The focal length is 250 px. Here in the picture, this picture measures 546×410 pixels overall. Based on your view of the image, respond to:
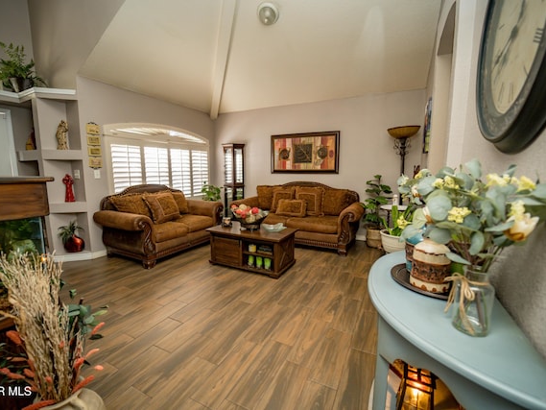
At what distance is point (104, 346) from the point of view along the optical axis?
5.90 feet

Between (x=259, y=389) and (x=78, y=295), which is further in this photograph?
(x=78, y=295)

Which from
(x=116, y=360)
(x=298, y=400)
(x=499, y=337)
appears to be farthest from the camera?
(x=116, y=360)

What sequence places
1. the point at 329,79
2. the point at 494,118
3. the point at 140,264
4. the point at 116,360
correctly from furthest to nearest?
the point at 329,79
the point at 140,264
the point at 116,360
the point at 494,118

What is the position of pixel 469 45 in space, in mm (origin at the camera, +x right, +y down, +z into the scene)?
(1064, -863, 1344)

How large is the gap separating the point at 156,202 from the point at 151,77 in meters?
2.00

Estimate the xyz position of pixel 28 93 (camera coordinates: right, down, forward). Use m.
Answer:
(-3.29, -1.50, 3.30)

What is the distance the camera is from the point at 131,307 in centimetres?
231

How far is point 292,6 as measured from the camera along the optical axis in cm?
301

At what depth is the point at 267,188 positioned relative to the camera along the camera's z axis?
4.97 m

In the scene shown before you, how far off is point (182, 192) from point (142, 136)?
125cm

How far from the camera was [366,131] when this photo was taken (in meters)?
4.36

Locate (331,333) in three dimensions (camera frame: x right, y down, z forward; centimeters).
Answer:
(46, 101, 195)

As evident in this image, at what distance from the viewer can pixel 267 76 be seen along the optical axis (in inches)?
168

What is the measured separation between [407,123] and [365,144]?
711 mm

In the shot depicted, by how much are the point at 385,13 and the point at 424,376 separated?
3.60 metres

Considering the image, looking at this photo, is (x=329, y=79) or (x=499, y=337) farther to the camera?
(x=329, y=79)

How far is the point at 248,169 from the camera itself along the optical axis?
5492mm

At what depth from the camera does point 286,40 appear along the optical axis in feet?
11.4

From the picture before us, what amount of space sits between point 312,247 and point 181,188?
9.53 feet

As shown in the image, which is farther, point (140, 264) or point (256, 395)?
point (140, 264)

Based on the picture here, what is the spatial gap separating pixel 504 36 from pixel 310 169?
3.96 meters

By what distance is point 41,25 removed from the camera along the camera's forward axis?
3518 millimetres
